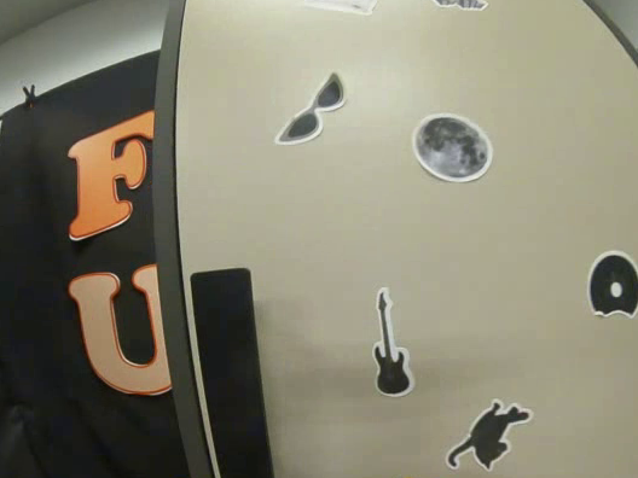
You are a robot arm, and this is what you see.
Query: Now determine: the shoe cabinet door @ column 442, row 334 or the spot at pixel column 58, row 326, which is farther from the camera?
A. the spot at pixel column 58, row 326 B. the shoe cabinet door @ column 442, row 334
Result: A. the spot at pixel column 58, row 326
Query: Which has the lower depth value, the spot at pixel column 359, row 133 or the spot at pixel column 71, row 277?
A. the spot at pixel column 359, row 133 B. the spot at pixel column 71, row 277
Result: A. the spot at pixel column 359, row 133
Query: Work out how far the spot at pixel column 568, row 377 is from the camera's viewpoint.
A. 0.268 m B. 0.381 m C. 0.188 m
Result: C. 0.188 m
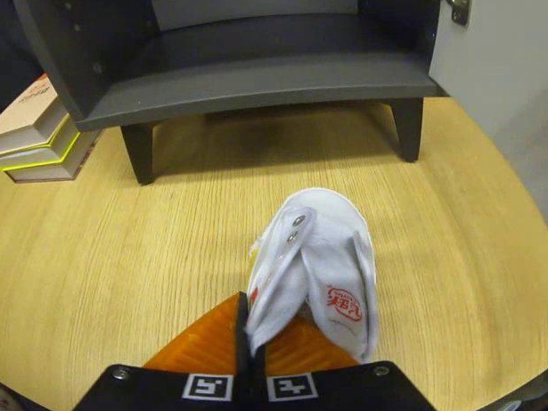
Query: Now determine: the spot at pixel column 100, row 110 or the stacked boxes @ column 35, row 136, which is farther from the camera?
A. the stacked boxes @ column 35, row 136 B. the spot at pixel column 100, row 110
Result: A. the stacked boxes @ column 35, row 136
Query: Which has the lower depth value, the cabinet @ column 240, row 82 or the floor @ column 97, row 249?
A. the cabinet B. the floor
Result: A. the cabinet
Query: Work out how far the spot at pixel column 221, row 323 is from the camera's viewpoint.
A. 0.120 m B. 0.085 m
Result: A. 0.120 m
